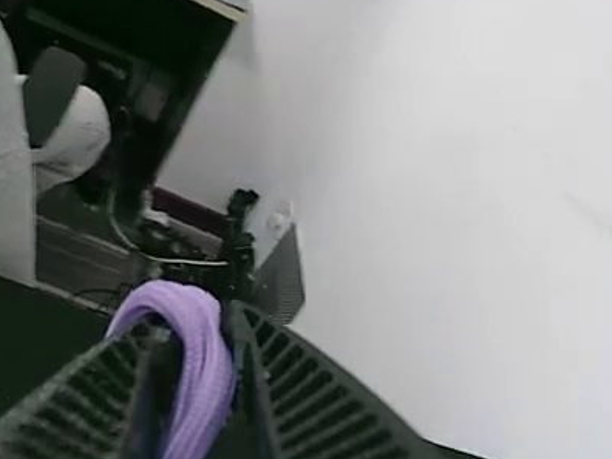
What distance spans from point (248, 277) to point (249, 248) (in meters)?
0.166

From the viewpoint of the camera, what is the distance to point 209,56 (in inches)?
79.87

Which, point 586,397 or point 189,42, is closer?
point 586,397

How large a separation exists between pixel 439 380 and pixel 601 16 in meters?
0.538

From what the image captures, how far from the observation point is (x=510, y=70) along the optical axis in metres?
1.117

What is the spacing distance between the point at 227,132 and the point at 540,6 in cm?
134.7

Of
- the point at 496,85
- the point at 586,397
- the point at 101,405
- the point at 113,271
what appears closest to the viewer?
the point at 101,405

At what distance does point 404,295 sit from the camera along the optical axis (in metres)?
1.184

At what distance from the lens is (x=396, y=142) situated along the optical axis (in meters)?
1.426

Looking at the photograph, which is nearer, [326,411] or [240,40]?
[326,411]

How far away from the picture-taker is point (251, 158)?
2.369m

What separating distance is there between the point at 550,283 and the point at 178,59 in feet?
4.780

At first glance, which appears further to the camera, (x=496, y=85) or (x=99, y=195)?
(x=99, y=195)

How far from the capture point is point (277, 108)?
2.255 meters

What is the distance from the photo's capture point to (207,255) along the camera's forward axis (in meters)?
2.211

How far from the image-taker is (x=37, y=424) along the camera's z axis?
0.093 m

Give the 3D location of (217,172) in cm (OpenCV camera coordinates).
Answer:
(-30.8, -19.8, 239.4)

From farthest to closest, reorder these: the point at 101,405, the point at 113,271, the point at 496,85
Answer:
the point at 113,271, the point at 496,85, the point at 101,405

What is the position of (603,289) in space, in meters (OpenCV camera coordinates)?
(0.317, 0.064, 0.787)

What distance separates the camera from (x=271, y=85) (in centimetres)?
220.8

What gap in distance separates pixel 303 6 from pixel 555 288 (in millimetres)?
1449

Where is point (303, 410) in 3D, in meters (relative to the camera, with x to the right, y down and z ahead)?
(0.000, 0.026, 0.101)

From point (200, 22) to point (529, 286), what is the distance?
1.376 m
